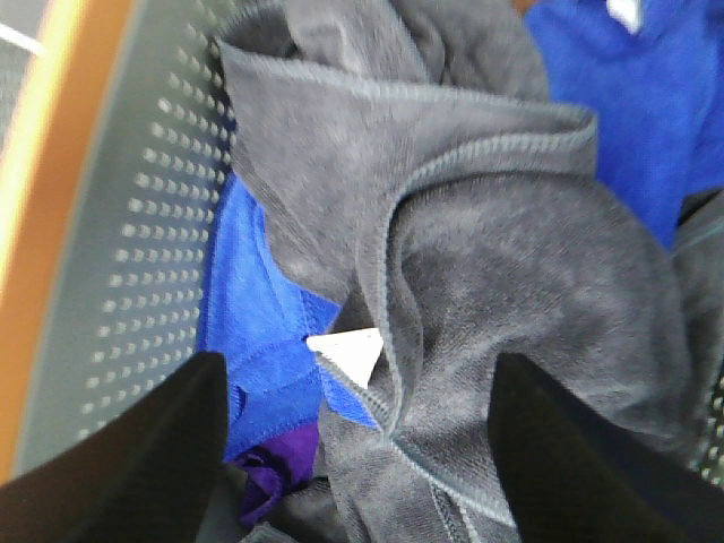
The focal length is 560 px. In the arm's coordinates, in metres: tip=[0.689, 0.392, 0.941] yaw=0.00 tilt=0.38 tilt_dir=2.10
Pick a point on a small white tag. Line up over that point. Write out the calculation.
Small white tag: at (352, 354)
Spot straight below the gripper: (388, 348)
Error right in the image ≈ -0.016 m
Error up in the image ≈ -0.009 m
Image right, in the arm's axes = (cos(yaw), sin(yaw)) = (cos(0.00), sin(0.00)) = (1.000, 0.000)
Image up, in the arm's axes = (-sin(yaw), cos(yaw)) = (0.000, 1.000)
Move = error right × image right + error up × image up = -0.016 × (1.000, 0.000) + (-0.009) × (0.000, 1.000) = (-0.016, -0.009) m
Target = tip + move = (0.689, 0.392) + (-0.016, -0.009) = (0.673, 0.383) m
Length of the move = √((-0.016)² + (-0.009)²) = 0.018 m
Already lined up (within 0.02 m)? 0.018 < 0.02, so yes
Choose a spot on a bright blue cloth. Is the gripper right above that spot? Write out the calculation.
Bright blue cloth: at (255, 328)
Spot straight below the gripper: (388, 348)
Error right in the image ≈ -0.088 m
Error up in the image ≈ -0.019 m (as if seen from straight overhead; perspective puts the point's pixel above the landing spot)
Image right, in the arm's axes = (cos(yaw), sin(yaw)) = (cos(0.00), sin(0.00)) = (1.000, 0.000)
Image up, in the arm's axes = (-sin(yaw), cos(yaw)) = (0.000, 1.000)
Move = error right × image right + error up × image up = -0.088 × (1.000, 0.000) + (-0.019) × (0.000, 1.000) = (-0.088, -0.019) m
Target = tip + move = (0.689, 0.392) + (-0.088, -0.019) = (0.601, 0.373) m
Length of the move = √((-0.088)² + (-0.019)²) = 0.090 m
Lined up (within 0.02 m)? 0.090 ≥ 0.02, so no
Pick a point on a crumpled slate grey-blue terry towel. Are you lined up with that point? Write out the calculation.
Crumpled slate grey-blue terry towel: at (509, 284)
Spot straight below the gripper: (388, 348)
Error right in the image ≈ 0.038 m
Error up in the image ≈ 0.016 m
Image right, in the arm's axes = (cos(yaw), sin(yaw)) = (cos(0.00), sin(0.00)) = (1.000, 0.000)
Image up, in the arm's axes = (-sin(yaw), cos(yaw)) = (0.000, 1.000)
Move = error right × image right + error up × image up = 0.038 × (1.000, 0.000) + 0.016 × (0.000, 1.000) = (0.038, 0.016) m
Target = tip + move = (0.689, 0.392) + (0.038, 0.016) = (0.727, 0.408) m
Length of the move = √(0.038² + 0.016²) = 0.041 m
Lined up (within 0.02 m)? 0.041 ≥ 0.02, so no
